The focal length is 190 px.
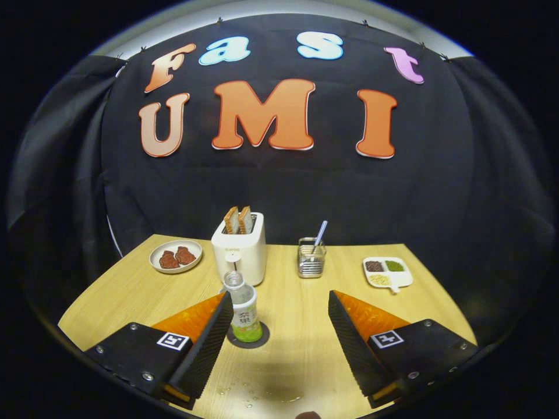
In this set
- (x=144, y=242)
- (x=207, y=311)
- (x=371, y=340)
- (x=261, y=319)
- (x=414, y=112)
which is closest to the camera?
(x=371, y=340)

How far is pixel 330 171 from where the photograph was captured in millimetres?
609

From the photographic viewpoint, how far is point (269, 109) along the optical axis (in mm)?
552

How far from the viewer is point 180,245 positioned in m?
0.63

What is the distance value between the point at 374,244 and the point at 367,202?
213 mm

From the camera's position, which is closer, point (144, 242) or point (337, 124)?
point (337, 124)

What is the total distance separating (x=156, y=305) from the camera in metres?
0.35

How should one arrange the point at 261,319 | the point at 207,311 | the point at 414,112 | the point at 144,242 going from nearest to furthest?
the point at 207,311, the point at 261,319, the point at 414,112, the point at 144,242

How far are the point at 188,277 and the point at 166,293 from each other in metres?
0.10

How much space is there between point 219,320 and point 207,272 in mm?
476

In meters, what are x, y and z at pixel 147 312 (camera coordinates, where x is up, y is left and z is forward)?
(-0.284, 0.326, 0.312)

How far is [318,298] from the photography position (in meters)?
0.43

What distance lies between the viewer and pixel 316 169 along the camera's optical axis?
61.1 centimetres

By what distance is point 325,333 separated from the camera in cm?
30.9

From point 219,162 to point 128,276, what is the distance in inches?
21.78

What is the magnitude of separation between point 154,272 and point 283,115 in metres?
0.71

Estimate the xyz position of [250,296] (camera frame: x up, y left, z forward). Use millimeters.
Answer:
(-133, 39, 229)

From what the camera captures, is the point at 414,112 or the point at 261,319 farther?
the point at 414,112

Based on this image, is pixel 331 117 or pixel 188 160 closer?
pixel 331 117

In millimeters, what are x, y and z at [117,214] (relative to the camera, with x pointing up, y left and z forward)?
(-19, 923, 799)

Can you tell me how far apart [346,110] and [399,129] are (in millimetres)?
208

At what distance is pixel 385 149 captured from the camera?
555mm

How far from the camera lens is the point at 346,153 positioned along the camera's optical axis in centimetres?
57.9
